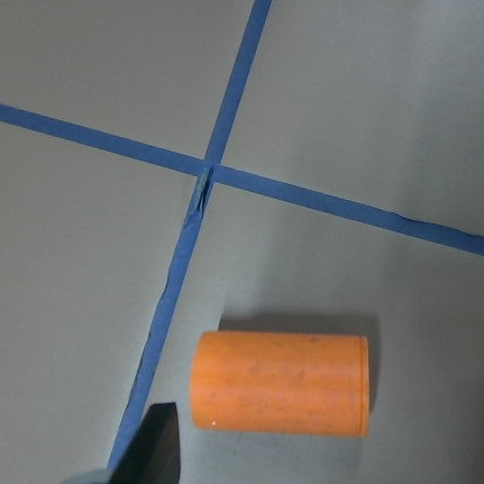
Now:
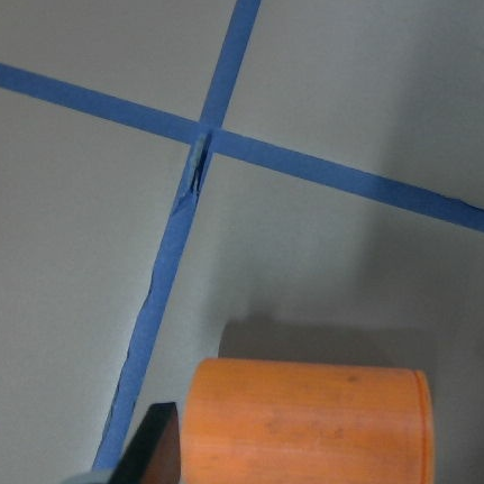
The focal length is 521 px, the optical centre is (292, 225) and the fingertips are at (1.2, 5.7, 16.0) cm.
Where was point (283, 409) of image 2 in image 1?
[262, 359]
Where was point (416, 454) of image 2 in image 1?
[356, 388]
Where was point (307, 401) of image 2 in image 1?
[279, 354]
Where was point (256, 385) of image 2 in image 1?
[244, 345]
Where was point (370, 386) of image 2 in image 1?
[325, 344]
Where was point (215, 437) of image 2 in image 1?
[213, 381]
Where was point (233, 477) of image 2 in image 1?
[226, 409]
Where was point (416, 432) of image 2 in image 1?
[356, 374]
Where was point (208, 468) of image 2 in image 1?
[208, 403]
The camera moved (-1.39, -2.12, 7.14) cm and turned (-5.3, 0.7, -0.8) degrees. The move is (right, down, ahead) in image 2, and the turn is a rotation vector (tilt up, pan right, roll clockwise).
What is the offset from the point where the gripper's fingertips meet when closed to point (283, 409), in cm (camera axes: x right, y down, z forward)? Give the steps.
In image 1: (262, 359)
Lens distortion: small
Corrected for the turn = (262, 359) rotated by (5.3, -0.7, 0.8) degrees = (255, 308)
Shift in y = 308 - 409 = -101 px
Pixels from centre = 308 - 225 = 83 px
Depth = (focal length * move down - pixels from centre * move ahead) / shift = (521 * (-2.12) - 83 * 7.14) / (-101) = (-1104.52 - 592.62) / (-101) = -1697.14 / (-101) = 16.8 cm
Right of the camera = (x - centre x) * depth / focal length = (283 - 292) * 16.8 / 521 = -0.3 cm
Down from the camera = (y - centre y) * depth / focal length = (409 - 225) * 16.8 / 521 = 5.9 cm
From the fingertips = (right, down, depth) - fingertips = (-0.3, 5.9, 16.8) - (1.2, 5.7, 16.0) = (-1.5, 0.2, 0.8) cm
Between the fingers? maybe
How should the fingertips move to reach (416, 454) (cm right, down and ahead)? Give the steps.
In image 1: (356, 388)
Lens distortion: small
Corrected for the turn = (356, 388) rotated by (5.3, -0.7, 0.8) degrees = (346, 337)
Shift in y = 337 - 454 = -117 px
Pixels from centre = 337 - 225 = 112 px
Depth = (focal length * move down - pixels from centre * move ahead) / shift = (521 * (-2.12) - 112 * 7.14) / (-117) = (-1104.52 - 799.68) / (-117) = -1904.2 / (-117) = 16.3 cm
Right of the camera = (x - centre x) * depth / focal length = (416 - 292) * 16.3 / 521 = 3.9 cm
Down from the camera = (y - centre y) * depth / focal length = (454 - 225) * 16.3 / 521 = 7.2 cm
From the fingertips = (right, down, depth) - fingertips = (3.9, 7.2, 16.3) - (1.2, 5.7, 16.0) = (2.7, 1.5, 0.3) cm
Between the fingers? maybe
